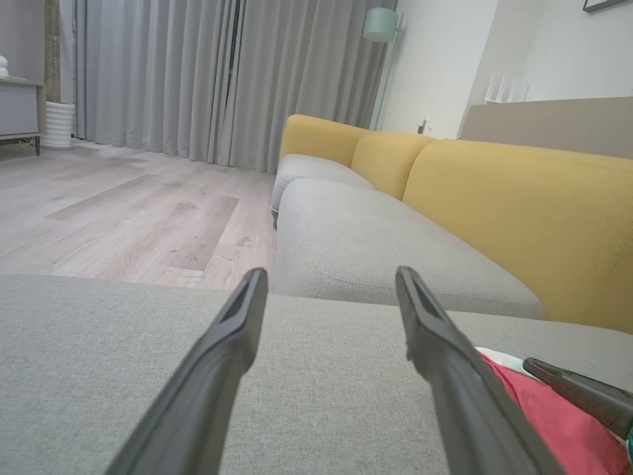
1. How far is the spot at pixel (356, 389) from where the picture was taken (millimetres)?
The camera is 262mm from the spot at pixel (356, 389).
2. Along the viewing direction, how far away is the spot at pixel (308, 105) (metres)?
3.474m.
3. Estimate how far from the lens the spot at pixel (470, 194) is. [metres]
Somewhere near 1.113m.
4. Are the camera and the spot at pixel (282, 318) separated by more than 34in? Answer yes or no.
no
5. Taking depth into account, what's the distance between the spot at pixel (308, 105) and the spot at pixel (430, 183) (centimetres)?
242.5cm
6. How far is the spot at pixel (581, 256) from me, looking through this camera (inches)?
26.3in.
